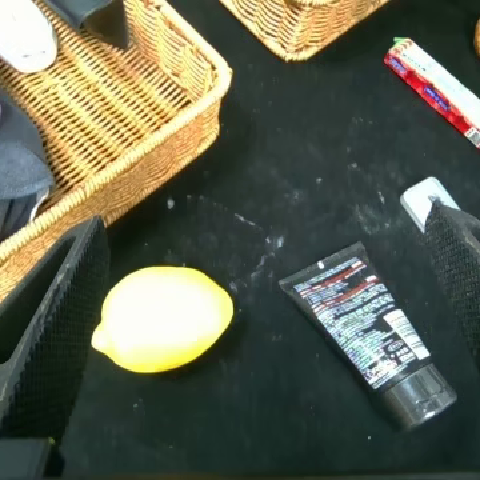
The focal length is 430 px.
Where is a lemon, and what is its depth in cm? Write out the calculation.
Location: (162, 318)
Edges: (122, 367), (199, 271)
Apparent size = √((199 − 122)² + (367 − 271)²) = 123 px
Actual size ≈ 7.4 cm
Depth = focal length × actual size / apparent size = 430 × 7.4 / 123 = 25.9 cm
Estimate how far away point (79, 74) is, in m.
0.36
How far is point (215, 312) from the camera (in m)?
0.27
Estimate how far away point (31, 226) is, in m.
0.25
